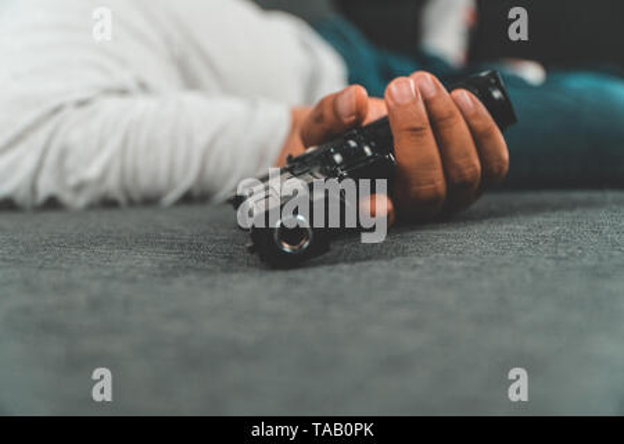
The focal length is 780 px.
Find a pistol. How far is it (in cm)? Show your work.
Location: (336, 168)
Edges: (250, 235), (502, 82)
Size in the image = √((502 - 250)² + (235 - 82)²) = 295 px
Physical size ≈ 16.0 cm
Depth = focal length × physical size / size in the image = 780 × 16.0 / 295 = 42.3 cm
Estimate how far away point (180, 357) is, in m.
0.31
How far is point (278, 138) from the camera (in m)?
0.61
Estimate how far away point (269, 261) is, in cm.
39.7
